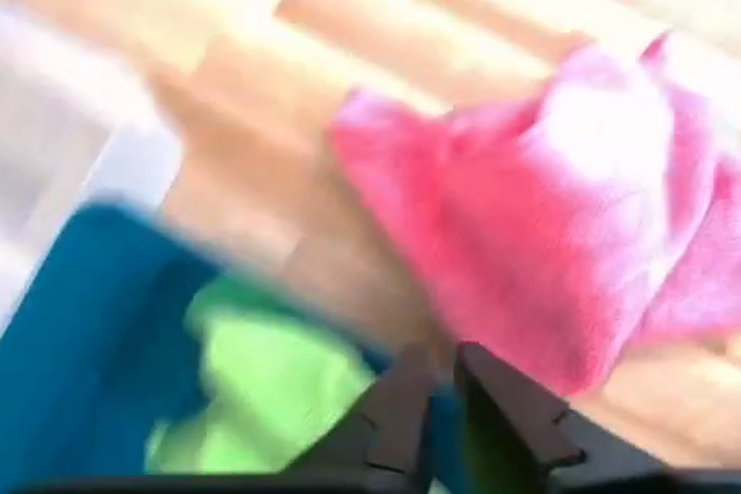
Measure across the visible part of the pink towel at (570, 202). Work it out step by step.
Real size ≈ 18.0 cm
Endpoints: (409, 265), (738, 138)
Size in pixels = √((738 - 409)² + (265 - 138)²) = 353 px
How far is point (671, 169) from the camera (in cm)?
24.2
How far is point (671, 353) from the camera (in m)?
0.261
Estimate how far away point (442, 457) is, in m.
0.261
